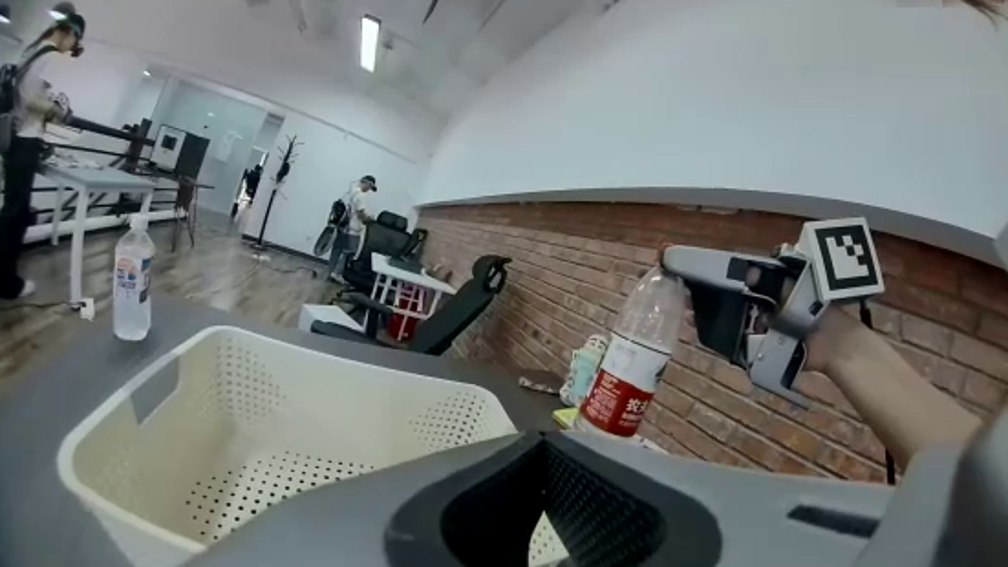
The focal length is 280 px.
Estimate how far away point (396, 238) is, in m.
2.97
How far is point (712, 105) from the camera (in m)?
0.61
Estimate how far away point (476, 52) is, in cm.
243.6
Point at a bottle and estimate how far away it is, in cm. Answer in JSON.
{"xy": [646, 333], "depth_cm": 23.6}
